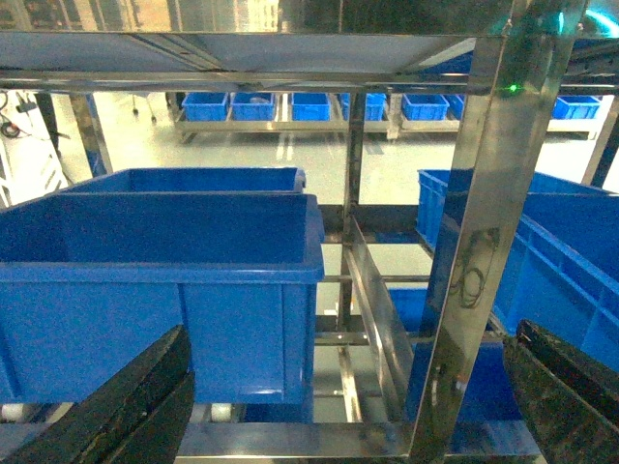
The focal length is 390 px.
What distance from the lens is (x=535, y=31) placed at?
19.7 centimetres

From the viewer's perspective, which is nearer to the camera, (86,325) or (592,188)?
(86,325)

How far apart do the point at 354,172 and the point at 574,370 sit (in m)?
0.948

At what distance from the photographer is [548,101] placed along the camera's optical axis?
0.216 metres

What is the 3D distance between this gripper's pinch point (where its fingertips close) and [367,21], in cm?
16.0

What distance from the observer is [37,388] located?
436 mm

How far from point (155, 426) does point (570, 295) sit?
0.446 m

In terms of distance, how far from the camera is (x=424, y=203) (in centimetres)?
101.4

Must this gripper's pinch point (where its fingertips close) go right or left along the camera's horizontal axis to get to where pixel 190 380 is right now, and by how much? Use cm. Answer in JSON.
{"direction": "left", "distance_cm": 4.3}

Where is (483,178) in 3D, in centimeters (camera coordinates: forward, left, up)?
(24.1, -10.2, 3.9)

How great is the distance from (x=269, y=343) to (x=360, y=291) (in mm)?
411

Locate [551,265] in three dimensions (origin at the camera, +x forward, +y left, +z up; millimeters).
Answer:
(438, -263, -26)

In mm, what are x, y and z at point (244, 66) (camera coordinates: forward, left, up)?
(427, 81, 193)

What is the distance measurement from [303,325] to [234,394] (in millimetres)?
118

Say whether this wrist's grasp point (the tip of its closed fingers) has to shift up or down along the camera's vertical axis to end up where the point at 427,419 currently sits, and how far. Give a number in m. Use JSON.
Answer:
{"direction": "down", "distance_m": 0.141}

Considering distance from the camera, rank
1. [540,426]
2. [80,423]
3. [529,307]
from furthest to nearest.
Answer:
[529,307] → [540,426] → [80,423]

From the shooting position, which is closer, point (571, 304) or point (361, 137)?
point (571, 304)

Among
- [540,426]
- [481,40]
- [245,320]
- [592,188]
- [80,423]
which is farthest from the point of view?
[592,188]

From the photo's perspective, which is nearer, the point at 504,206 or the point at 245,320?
the point at 504,206

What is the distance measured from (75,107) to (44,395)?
0.738 m

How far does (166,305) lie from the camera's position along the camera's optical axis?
386mm

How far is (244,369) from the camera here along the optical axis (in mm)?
420

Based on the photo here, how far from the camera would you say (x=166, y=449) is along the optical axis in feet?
0.289

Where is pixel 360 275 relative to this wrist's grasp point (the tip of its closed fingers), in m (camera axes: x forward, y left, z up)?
(0.728, -0.080, -0.050)

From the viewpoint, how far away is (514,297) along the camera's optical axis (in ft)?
1.726

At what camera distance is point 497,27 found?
196 mm

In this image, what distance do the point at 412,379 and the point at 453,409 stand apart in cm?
4.4
